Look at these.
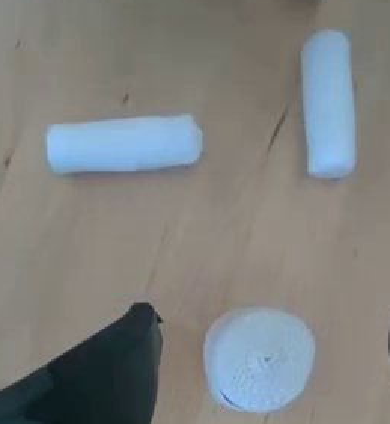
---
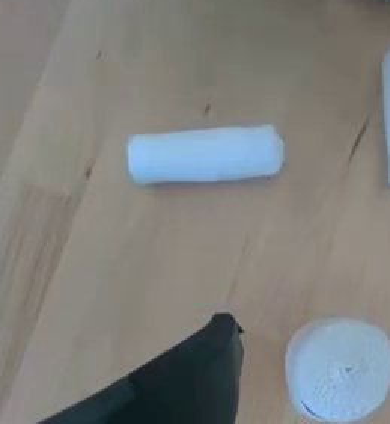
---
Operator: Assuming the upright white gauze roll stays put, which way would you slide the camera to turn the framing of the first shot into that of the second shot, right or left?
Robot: Left.
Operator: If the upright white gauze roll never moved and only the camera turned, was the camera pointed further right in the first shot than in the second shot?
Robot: Yes.
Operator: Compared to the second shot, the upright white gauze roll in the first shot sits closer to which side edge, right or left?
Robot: Left.
